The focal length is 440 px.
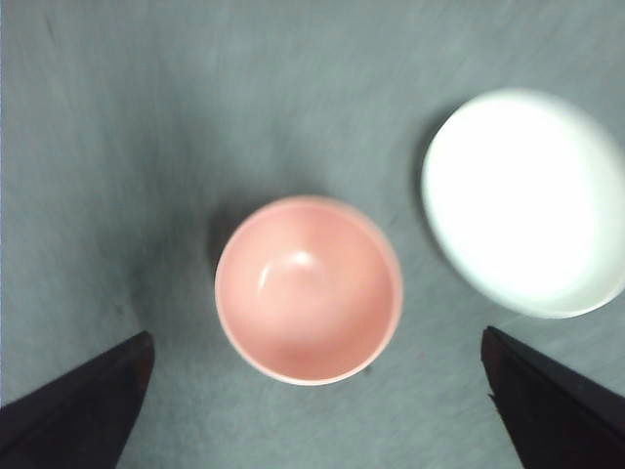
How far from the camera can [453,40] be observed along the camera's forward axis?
1.492 ft

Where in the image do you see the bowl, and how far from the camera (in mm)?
(309, 289), 343 mm

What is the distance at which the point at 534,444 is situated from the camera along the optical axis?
0.097m

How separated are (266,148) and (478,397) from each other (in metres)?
0.262

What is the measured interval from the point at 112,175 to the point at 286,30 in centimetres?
20.8

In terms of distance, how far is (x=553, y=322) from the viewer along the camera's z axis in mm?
379

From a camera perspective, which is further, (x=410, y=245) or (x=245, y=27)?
(x=245, y=27)

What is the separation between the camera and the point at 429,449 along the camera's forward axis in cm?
32.6

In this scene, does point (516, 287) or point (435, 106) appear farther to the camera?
point (435, 106)

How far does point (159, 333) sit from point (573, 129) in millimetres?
416

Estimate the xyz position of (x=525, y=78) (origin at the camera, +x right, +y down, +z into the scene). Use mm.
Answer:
(211, -161, 457)

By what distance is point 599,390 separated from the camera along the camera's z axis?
8.7 cm

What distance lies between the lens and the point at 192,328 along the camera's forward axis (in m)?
0.322

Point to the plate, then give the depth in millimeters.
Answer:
[527,200], 401 millimeters

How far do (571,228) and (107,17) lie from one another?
44.9cm

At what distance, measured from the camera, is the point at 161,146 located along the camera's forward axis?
35.9 cm

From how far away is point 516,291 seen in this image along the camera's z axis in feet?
1.210

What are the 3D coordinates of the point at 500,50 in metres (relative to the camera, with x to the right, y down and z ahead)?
(0.187, -0.192, 0.463)

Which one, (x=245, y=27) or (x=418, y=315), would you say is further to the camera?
(x=245, y=27)
